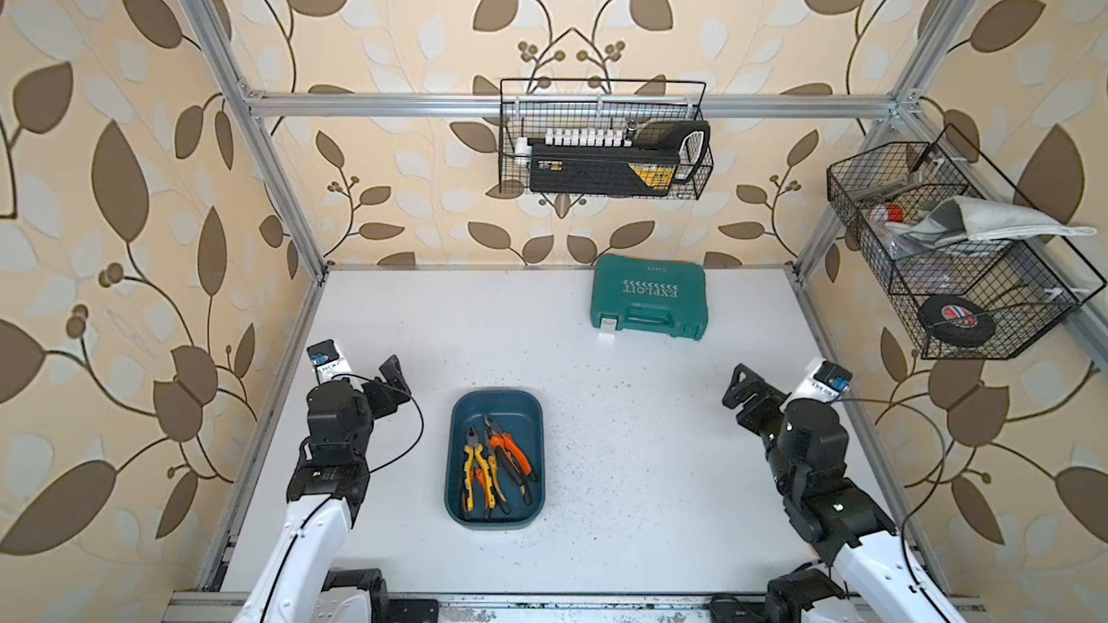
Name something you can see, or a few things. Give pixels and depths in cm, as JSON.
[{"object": "large orange handled pliers", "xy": [508, 451], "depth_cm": 91.5}, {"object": "grey cloth", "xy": [958, 219], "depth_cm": 65.0}, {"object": "green plastic tool case", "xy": [628, 292], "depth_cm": 112.2}, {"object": "black yellow tool box", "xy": [647, 166], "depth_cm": 85.3}, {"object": "black tape roll", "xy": [956, 321], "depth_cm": 73.4}]
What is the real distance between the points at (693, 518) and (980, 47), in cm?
87.8
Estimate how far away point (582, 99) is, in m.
0.925
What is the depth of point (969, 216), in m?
0.648
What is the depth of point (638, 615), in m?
0.768
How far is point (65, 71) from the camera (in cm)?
61.0
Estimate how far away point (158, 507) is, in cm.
75.9
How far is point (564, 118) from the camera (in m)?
0.944
